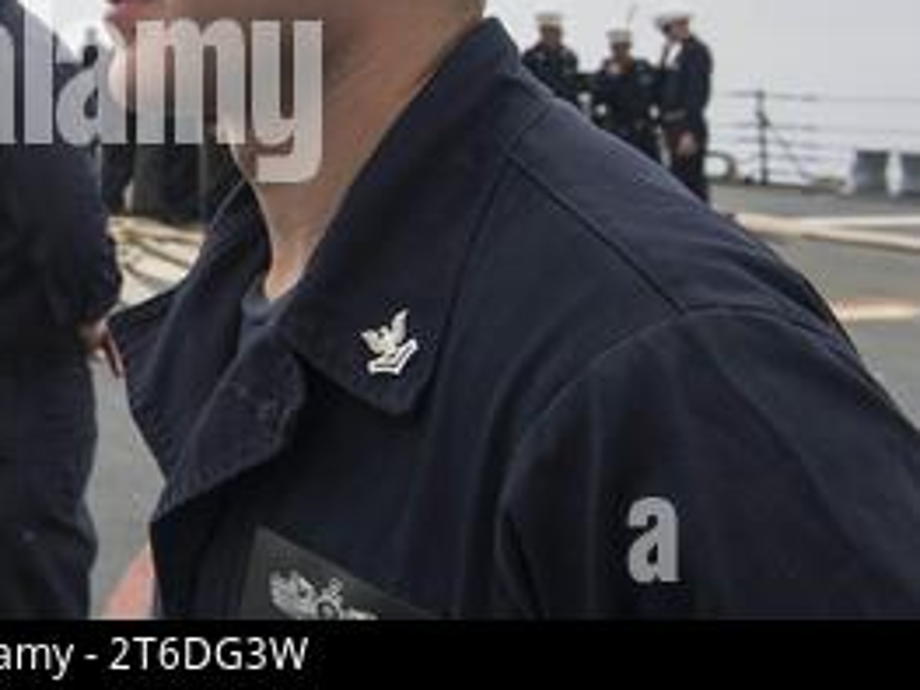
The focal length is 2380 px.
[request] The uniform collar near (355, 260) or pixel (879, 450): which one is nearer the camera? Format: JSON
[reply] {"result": "pixel (879, 450)"}
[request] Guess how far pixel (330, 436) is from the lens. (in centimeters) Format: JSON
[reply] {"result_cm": 96.5}
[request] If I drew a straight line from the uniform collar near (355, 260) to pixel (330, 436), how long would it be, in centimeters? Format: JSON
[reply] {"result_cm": 7.4}
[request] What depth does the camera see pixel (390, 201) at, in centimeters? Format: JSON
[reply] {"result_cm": 98.3}
